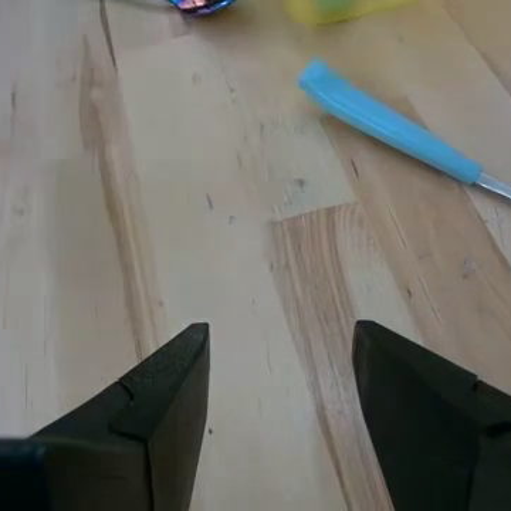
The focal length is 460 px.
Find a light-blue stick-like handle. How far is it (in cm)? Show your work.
Location: (342, 100)
Edge pixels: (304, 73), (471, 182)
Span in the image = √((471 − 304)² + (182 − 73)²) = 199 px
Physical span ≈ 8.5 cm
Distance = focal length × physical span ÷ span in the image = 460 × 8.5 ÷ 199 = 19.6 cm
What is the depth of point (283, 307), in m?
0.17
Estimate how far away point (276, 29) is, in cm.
24.5
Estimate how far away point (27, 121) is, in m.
0.23
